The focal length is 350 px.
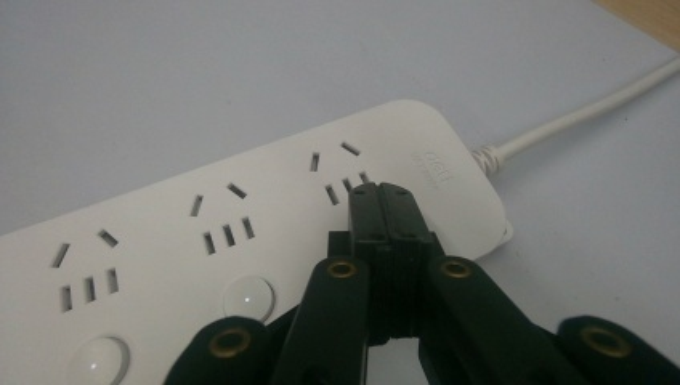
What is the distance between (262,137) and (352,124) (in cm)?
5.5

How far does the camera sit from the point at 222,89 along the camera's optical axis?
0.586 feet

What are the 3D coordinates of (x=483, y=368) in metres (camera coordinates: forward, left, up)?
(0.049, -0.020, -0.025)

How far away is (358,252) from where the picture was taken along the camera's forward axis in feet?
0.245

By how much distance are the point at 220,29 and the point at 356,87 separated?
0.288 ft

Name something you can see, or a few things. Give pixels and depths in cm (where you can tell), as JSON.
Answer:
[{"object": "cable", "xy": [576, 117]}, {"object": "power strip", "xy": [201, 241], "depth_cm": 10.9}]

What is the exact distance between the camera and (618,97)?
175 millimetres

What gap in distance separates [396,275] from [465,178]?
60 millimetres

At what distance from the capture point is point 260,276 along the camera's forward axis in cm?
10.4

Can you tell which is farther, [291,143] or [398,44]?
[398,44]

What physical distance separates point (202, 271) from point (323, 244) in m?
0.037

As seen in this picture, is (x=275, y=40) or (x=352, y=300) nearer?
(x=352, y=300)

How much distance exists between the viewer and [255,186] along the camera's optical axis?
118mm

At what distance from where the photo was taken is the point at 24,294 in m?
0.102

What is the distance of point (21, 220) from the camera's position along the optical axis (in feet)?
0.477

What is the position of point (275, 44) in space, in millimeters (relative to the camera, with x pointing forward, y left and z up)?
(193, 36, 82)

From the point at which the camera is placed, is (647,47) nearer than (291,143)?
No

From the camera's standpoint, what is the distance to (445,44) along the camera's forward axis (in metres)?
0.195
